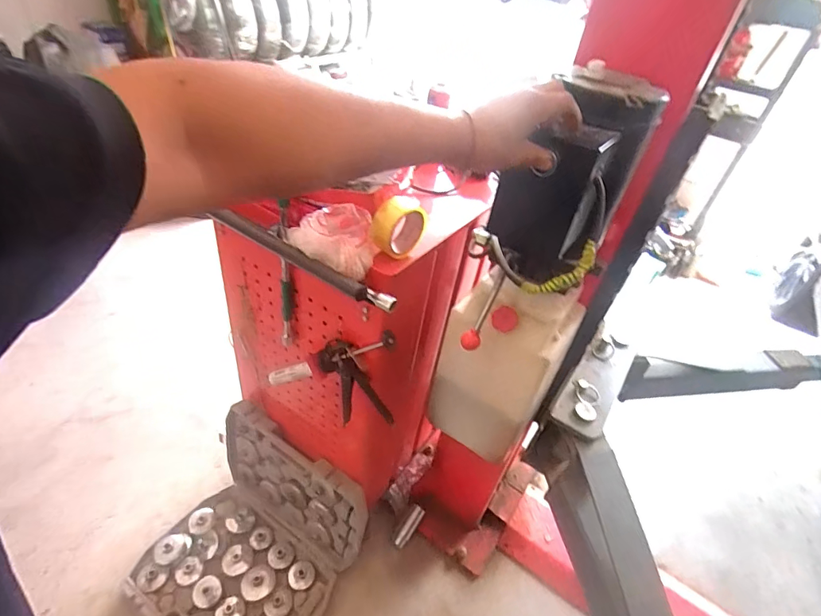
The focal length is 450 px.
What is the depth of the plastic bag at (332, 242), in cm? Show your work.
Edges: (287, 229), (369, 271)
Physical span parallel to the image plane: about 14.6 cm
Span in pixels = sqrt((369 - 287)^2 + (271 - 229)^2) = 92 px
Distance = focal length * physical span / span in pixels = 450 * 14.6 / 92 = 71.4 cm
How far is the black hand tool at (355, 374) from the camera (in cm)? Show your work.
Edges: (388, 330), (388, 424)
Physical span parallel to the image plane: about 18.3 cm
Span in pixels = 424 - 330 = 94 px
Distance = focal length * physical span / span in pixels = 450 * 18.3 / 94 = 87.6 cm
